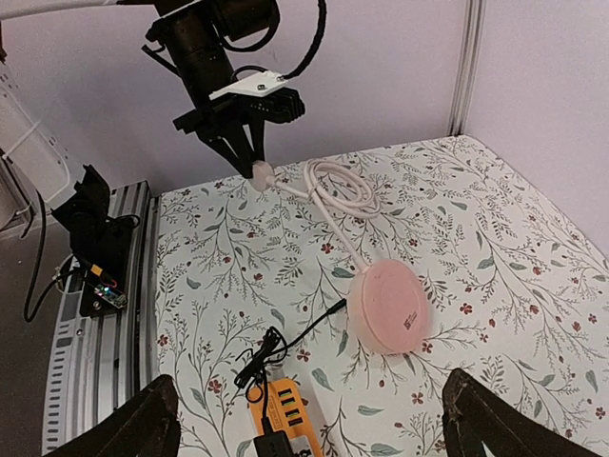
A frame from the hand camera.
what depth is the plug @ x=263, y=174 at
(A) 0.364 metres
(B) 0.213 metres
A
what depth is point x=36, y=270 at
(A) 0.093 metres
(B) 0.425 metres
(C) 0.199 metres
B
what depth is the strip @ x=285, y=419 at
(A) 0.659 metres
(B) 0.414 metres
(C) 0.260 metres
C
what depth is point x=540, y=111 at
(A) 0.336 metres
(B) 0.479 metres
B
what depth is point x=388, y=185 at
(A) 0.558 metres
(B) 0.306 metres
(C) 0.167 metres
A
what depth is point x=238, y=332 at
(A) 0.364 metres
(B) 0.601 metres
(C) 0.994 metres
A
